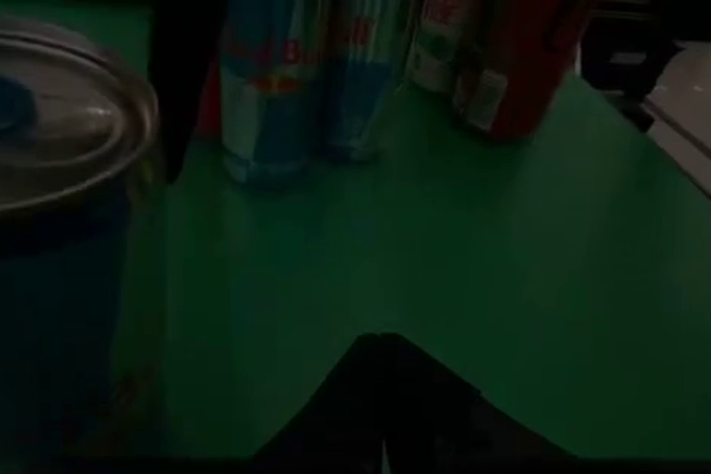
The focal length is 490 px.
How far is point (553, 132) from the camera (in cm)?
36.7
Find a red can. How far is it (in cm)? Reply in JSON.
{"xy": [524, 32], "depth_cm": 29.3}
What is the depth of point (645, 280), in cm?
26.8
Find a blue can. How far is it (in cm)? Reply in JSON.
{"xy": [371, 29], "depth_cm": 24.9}
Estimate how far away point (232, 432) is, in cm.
18.2
